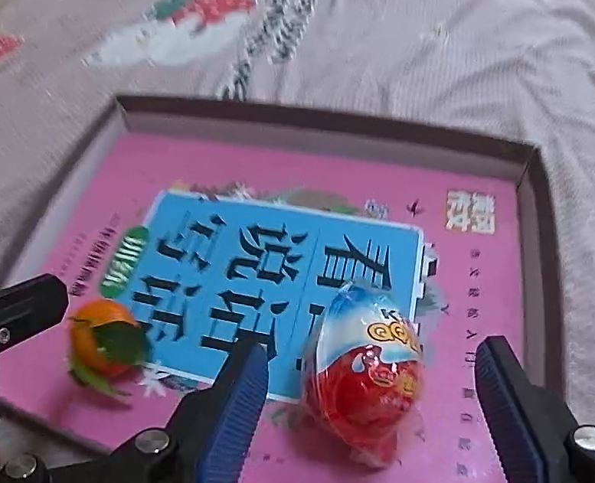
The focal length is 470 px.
Q: how far is pixel [48, 406] from pixel [391, 181] in real life
A. 38.1 cm B. 24.3 cm
A: B.
Q: Is pixel [13, 374] out past 15 cm from the camera?
A. Yes B. No
A: A.
Q: Estimate the distance between the camera and pixel [78, 111].
A. 35.7 cm B. 52.3 cm
A: A.
Q: Given pixel [264, 66] and pixel [48, 406], return the one farther from the camera.
A. pixel [48, 406] B. pixel [264, 66]
A: B.
